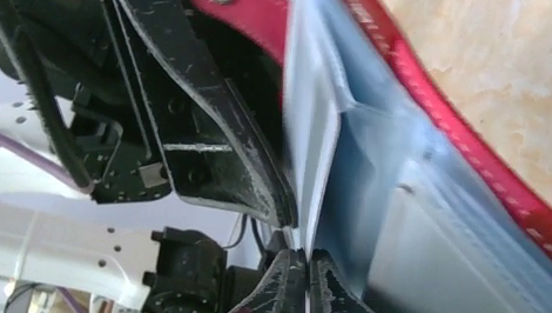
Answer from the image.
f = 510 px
> Tell me how far into the scene the holder near (526, 210) sits, measured from the camera.
1) 18.0 centimeters
2) 8.7 centimeters
2) 8.7 centimeters
> Distance from camera: which is greater, the spot at (188, 135) or the spot at (479, 80)?
1) the spot at (188, 135)
2) the spot at (479, 80)
2) the spot at (479, 80)
> What's the camera's distance to the spot at (475, 248)?
1) 9.1 centimeters
2) 5.0 centimeters
3) 2.8 centimeters
4) 1.5 centimeters
1) 9.1 centimeters
> Estimate depth: the spot at (65, 230).
1) 433.5 centimeters
2) 46.8 centimeters
3) 206.5 centimeters
4) 98.3 centimeters
2) 46.8 centimeters
> How much distance separates the camera from the spot at (264, 44)?
1) 33.1 centimeters
2) 5.9 centimeters
3) 18.6 centimeters
4) 10.5 centimeters
3) 18.6 centimeters
> I need the actual distance from the spot at (49, 272) to the holder near (526, 210), not the on-screen one.
1) 45.4 centimeters
2) 77.2 centimeters
1) 45.4 centimeters
